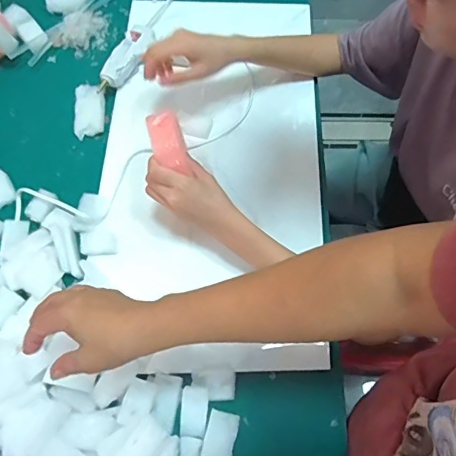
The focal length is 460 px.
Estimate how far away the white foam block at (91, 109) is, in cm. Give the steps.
Opposite edges: (82, 84), (82, 140)
Physical span ≈ 8.1 cm
Apparent span = 140 - 84 = 56 px
Distance = focal length × physical span / apparent span = 460 × 8.1 / 56 = 66.5 cm
